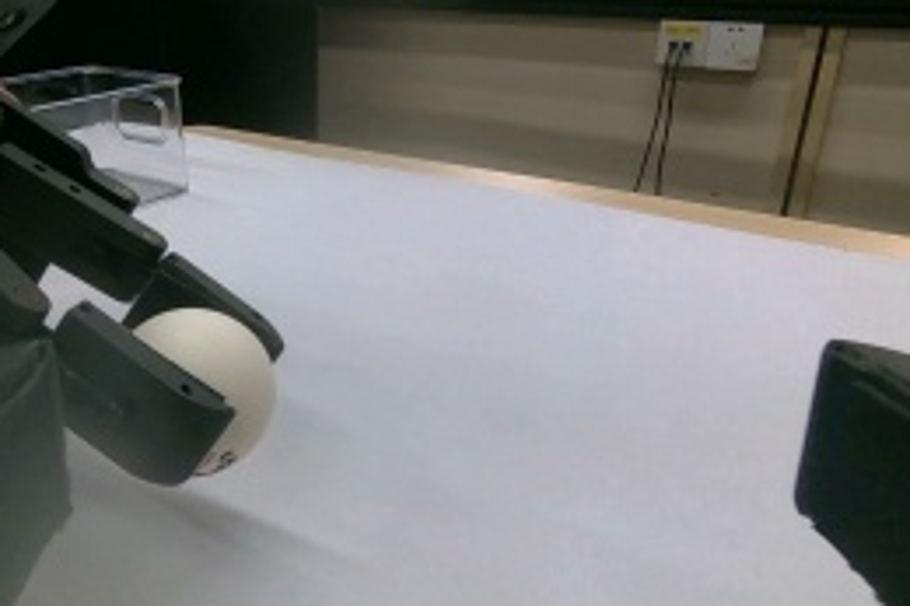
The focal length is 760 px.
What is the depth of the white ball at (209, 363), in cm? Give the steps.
Actual span ≈ 3.6 cm
Endpoints: (185, 310), (249, 451)
Span in pixels = sqrt((249 - 185)^2 + (451 - 310)^2) = 155 px
Depth = focal length * actual span / span in pixels = 760 * 3.6 / 155 = 17.7 cm
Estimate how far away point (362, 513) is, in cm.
22.1
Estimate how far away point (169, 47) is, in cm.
107.2
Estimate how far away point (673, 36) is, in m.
1.42
